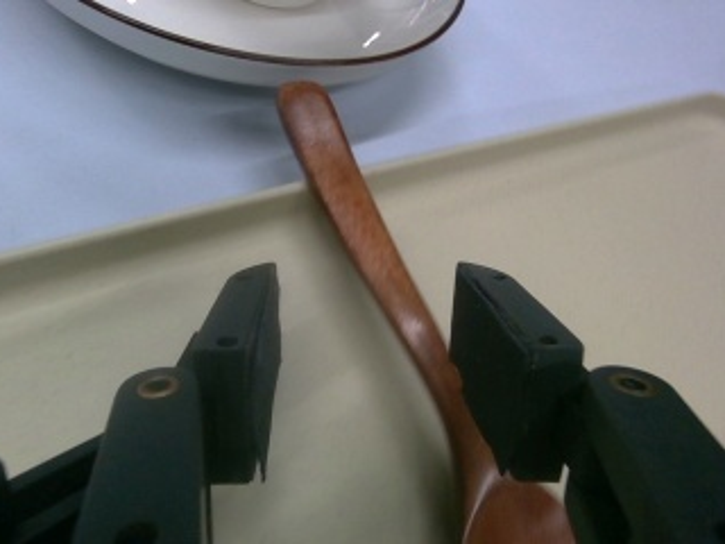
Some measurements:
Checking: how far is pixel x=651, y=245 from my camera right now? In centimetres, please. about 20.2 centimetres
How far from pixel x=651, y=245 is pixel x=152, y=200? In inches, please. about 7.3 inches
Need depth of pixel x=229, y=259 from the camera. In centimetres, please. about 13.4 centimetres
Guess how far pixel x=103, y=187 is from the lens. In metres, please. about 0.136 metres
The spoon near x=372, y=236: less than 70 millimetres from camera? no
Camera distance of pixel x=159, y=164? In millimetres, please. about 147 millimetres
